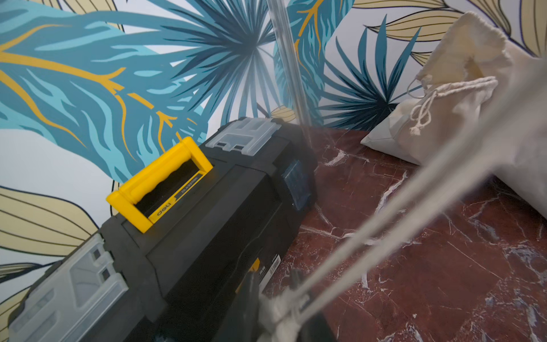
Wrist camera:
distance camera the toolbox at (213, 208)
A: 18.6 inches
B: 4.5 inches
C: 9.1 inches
C: 9.1 inches
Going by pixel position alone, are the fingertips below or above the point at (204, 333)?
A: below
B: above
B: above
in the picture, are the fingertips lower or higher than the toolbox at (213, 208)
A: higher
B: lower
B: lower
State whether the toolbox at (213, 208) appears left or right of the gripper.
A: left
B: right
A: left
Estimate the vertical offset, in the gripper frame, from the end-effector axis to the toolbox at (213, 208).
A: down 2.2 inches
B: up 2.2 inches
A: down 2.2 inches
